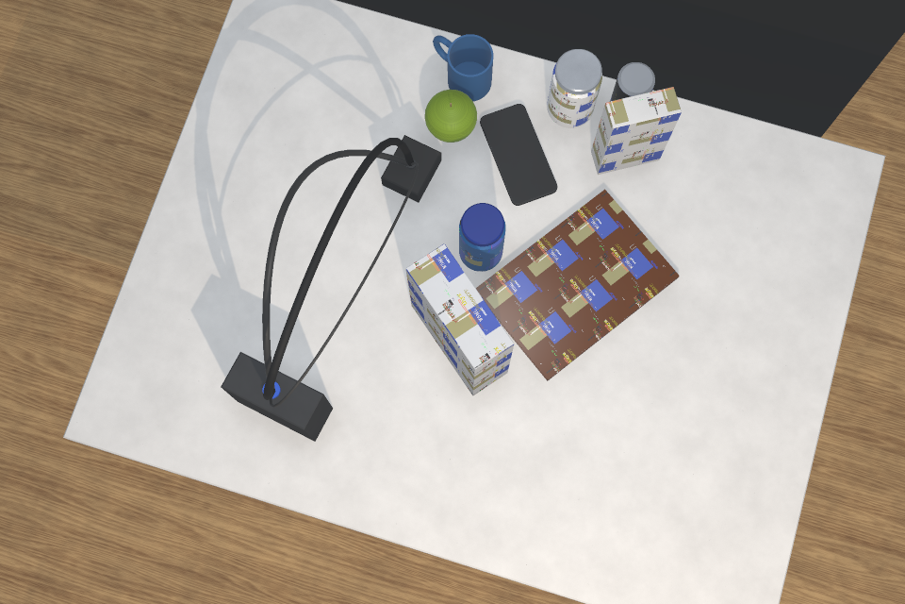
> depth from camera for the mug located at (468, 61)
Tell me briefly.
Estimated at 182 cm.
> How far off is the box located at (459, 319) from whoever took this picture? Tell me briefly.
It's roughly 152 cm from the lens.
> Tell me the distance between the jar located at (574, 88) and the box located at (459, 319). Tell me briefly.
~39 cm
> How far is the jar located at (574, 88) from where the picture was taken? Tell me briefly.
Looks like 167 cm.
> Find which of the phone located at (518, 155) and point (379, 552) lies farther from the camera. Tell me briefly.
The farther one is point (379, 552).
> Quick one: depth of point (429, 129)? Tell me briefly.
Roughly 176 cm from the viewpoint.
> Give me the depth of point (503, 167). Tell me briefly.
Close to 178 cm.
